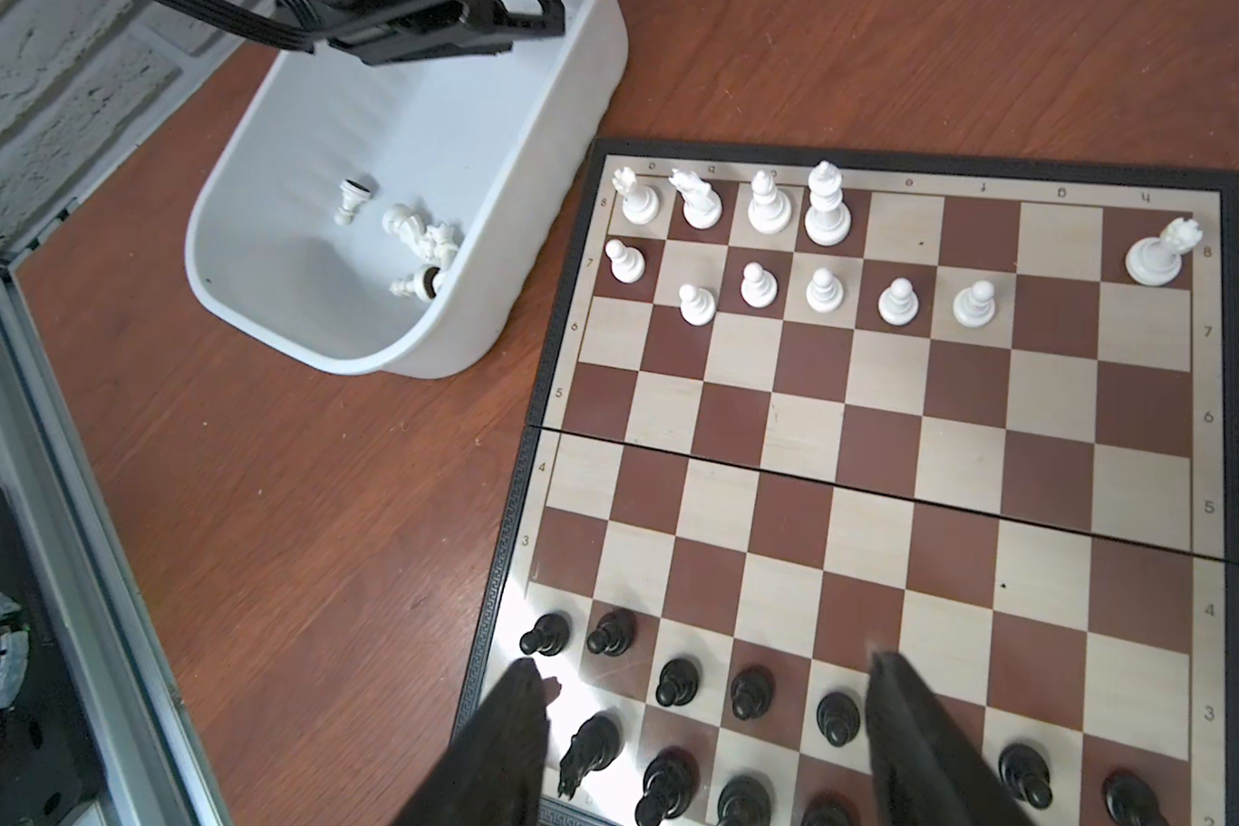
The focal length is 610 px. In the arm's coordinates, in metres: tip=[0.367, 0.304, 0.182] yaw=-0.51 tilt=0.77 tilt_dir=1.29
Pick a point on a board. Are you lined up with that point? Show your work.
Board: pixel (827, 488)
Going straight down, the gripper lands at: (784, 587)
Error right in the image ≈ 0.020 m
Error up in the image ≈ 0.036 m
Image right, in the arm's axes = (cos(yaw), sin(yaw)) = (cos(-0.51), sin(-0.51)) = (0.873, -0.488)
Image up, in the arm's axes = (-sin(yaw), cos(yaw)) = (0.488, 0.873)
Move = error right · image right + error up · image up = 0.020 · (0.873, -0.488) + 0.036 · (0.488, 0.873) = (0.035, 0.022) m
New position = tip + move = (0.367, 0.304) + (0.035, 0.022) = (0.402, 0.326) m
Length of the move = √(0.035² + 0.022²) = 0.041 m
Lined up (within 0.02 m)? 0.041 ≥ 0.02, so no
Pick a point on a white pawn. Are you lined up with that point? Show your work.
White pawn: pixel (972, 306)
Going straight down, the gripper lands at: (784, 587)
Error right in the image ≈ 0.082 m
Error up in the image ≈ 0.101 m
Image right, in the arm's axes = (cos(yaw), sin(yaw)) = (cos(-0.51), sin(-0.51)) = (0.873, -0.488)
Image up, in the arm's axes = (-sin(yaw), cos(yaw)) = (0.488, 0.873)
Move = error right · image right + error up · image up = 0.082 · (0.873, -0.488) + 0.101 · (0.488, 0.873) = (0.121, 0.048) m
New position = tip + move = (0.367, 0.304) + (0.121, 0.048) = (0.488, 0.352) m
Length of the move = √(0.121² + 0.048²) = 0.130 m
Lined up (within 0.02 m)? 0.130 ≥ 0.02, so no
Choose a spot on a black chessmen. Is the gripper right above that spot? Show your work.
Black chessmen: pixel (1130, 798)
Going straight down, the gripper lands at: (784, 587)
Error right in the image ≈ 0.112 m
Error up in the image ≈ -0.059 m
Image right, in the arm's axes = (cos(yaw), sin(yaw)) = (cos(-0.51), sin(-0.51)) = (0.873, -0.488)
Image up, in the arm's axes = (-sin(yaw), cos(yaw)) = (0.488, 0.873)
Move = error right · image right + error up · image up = 0.112 · (0.873, -0.488) + (-0.059) · (0.488, 0.873) = (0.069, -0.106) m
New position = tip + move = (0.367, 0.304) + (0.069, -0.106) = (0.436, 0.198) m
Length of the move = √(0.069² + (-0.106)²) = 0.126 m
Lined up (within 0.02 m)? 0.126 ≥ 0.02, so no
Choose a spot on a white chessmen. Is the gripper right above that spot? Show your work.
White chessmen: pixel (1154, 257)
Going straight down, the gripper lands at: (784, 587)
Error right in the image ≈ 0.151 m
Error up in the image ≈ 0.115 m
Image right, in the arm's axes = (cos(yaw), sin(yaw)) = (cos(-0.51), sin(-0.51)) = (0.873, -0.488)
Image up, in the arm's axes = (-sin(yaw), cos(yaw)) = (0.488, 0.873)
Move = error right · image right + error up · image up = 0.151 · (0.873, -0.488) + 0.115 · (0.488, 0.873) = (0.188, 0.027) m
New position = tip + move = (0.367, 0.304) + (0.188, 0.027) = (0.555, 0.331) m
Length of the move = √(0.188² + 0.027²) = 0.190 m
Lined up (within 0.02 m)? 0.190 ≥ 0.02, so no
